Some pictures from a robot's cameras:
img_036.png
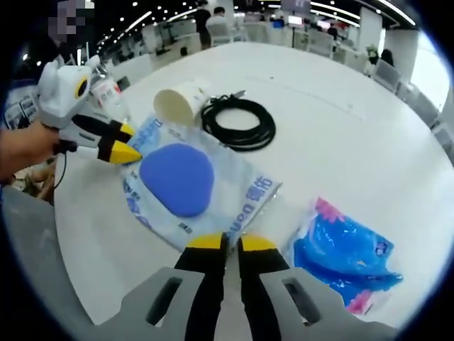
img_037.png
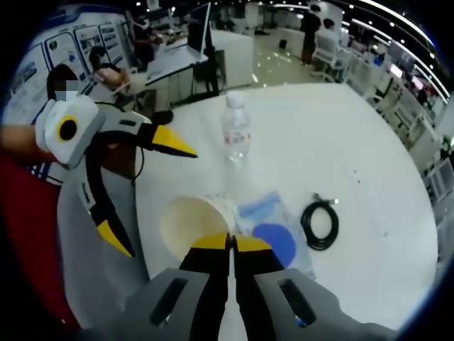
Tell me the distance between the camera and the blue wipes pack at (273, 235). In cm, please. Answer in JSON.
{"answer_cm": 26.7}
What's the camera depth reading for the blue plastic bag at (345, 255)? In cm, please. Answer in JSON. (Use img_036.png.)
{"answer_cm": 7.8}
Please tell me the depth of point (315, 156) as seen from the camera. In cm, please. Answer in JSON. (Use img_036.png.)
{"answer_cm": 17.0}
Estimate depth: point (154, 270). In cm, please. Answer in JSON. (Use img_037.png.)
{"answer_cm": 24.1}
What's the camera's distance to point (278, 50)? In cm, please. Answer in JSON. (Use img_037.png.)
{"answer_cm": 332.0}
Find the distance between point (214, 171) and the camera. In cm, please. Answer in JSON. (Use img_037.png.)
{"answer_cm": 36.7}
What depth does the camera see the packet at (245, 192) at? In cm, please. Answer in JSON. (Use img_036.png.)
{"answer_cm": 13.8}
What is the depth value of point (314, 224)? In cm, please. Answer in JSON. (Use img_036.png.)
{"answer_cm": 9.9}
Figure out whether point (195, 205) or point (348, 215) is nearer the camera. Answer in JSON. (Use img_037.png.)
{"answer": "point (195, 205)"}
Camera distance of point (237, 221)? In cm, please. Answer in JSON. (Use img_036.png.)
{"answer_cm": 12.3}
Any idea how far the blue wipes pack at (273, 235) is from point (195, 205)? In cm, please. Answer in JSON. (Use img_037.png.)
{"answer_cm": 20.6}
